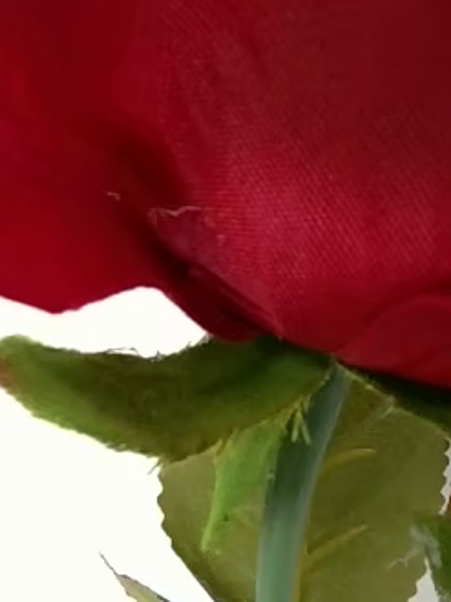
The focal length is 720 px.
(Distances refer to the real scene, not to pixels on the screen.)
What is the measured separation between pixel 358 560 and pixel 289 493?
0.059 ft

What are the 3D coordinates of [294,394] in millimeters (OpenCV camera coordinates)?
(8, 11, 84)

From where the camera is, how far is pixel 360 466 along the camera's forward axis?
0.099 meters

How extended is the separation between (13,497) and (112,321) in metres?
0.049

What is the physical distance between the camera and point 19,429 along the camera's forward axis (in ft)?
0.557

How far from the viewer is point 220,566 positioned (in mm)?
106

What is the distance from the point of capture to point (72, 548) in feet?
0.549

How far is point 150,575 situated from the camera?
16.2 cm

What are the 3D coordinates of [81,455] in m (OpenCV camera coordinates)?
(-0.033, 0.035, 0.166)

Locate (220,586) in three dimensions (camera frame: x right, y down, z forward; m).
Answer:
(-0.001, 0.044, 0.107)

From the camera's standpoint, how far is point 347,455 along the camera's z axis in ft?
0.322

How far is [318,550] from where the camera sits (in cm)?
10.1

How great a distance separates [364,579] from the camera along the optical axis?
0.103 m

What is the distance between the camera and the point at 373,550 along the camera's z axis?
102mm
